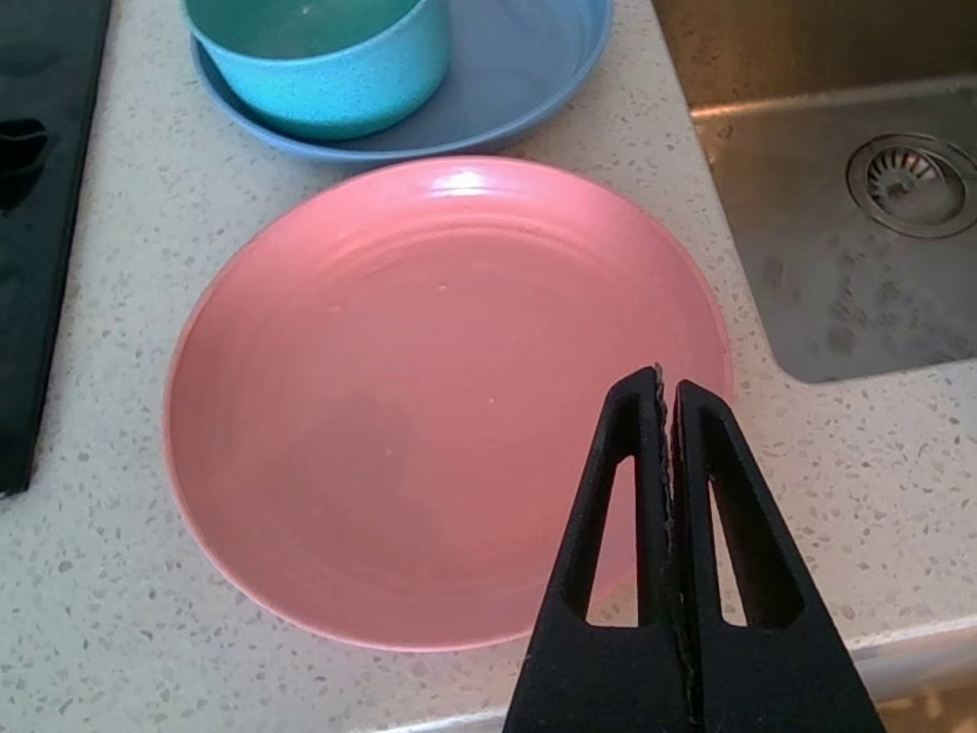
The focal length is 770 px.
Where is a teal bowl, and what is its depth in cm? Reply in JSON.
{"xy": [325, 72], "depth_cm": 31.4}
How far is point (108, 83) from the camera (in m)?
0.380
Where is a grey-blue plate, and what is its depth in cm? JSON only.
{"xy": [523, 81], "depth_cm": 37.8}
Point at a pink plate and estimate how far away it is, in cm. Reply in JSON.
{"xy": [395, 398], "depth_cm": 30.0}
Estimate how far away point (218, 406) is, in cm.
28.6
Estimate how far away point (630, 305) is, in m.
0.312
